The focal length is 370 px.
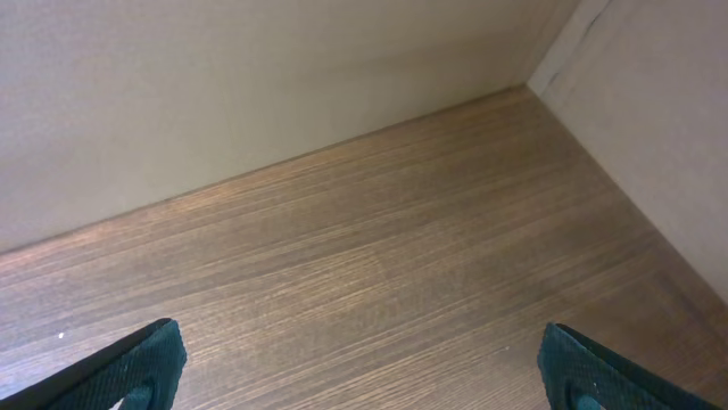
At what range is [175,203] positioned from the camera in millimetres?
404

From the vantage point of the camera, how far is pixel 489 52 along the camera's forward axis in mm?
429

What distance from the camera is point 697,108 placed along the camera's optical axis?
347 mm

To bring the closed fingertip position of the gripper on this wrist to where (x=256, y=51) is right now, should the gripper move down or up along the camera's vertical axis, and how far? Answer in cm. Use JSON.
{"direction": "up", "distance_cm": 15.7}

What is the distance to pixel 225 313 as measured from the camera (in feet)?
1.16

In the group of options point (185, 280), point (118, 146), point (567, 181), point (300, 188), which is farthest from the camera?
point (567, 181)

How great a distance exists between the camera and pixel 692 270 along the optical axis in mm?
405

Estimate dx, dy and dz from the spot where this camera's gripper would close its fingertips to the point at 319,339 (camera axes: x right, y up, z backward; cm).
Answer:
(-3.9, -9.3, -25.1)

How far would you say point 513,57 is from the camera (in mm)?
455

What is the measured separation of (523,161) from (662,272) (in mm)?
192

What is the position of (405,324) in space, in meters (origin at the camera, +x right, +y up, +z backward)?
(0.044, -0.117, -0.358)

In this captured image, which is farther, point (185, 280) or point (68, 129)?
point (185, 280)

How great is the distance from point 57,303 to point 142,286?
0.08m

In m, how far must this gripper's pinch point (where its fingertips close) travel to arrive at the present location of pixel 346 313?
0.28

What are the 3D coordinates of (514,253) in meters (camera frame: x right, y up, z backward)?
(0.169, -0.054, -0.404)

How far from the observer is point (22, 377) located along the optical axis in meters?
0.32

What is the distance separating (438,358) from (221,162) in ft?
0.96

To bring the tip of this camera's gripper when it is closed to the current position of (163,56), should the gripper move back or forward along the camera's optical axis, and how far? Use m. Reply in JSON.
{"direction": "forward", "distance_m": 0.171}

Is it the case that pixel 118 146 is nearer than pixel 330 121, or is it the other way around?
pixel 118 146

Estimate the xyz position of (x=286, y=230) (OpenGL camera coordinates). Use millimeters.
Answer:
(-80, -29, -399)

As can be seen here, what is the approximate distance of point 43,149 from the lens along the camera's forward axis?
0.29 m

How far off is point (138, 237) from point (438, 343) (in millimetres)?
324

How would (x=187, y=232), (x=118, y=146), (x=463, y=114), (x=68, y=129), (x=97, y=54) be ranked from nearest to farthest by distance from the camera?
1. (x=97, y=54)
2. (x=68, y=129)
3. (x=118, y=146)
4. (x=187, y=232)
5. (x=463, y=114)

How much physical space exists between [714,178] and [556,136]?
17.2cm

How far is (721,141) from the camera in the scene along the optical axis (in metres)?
0.34

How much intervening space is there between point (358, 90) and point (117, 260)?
0.30 meters

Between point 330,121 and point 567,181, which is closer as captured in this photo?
point 330,121
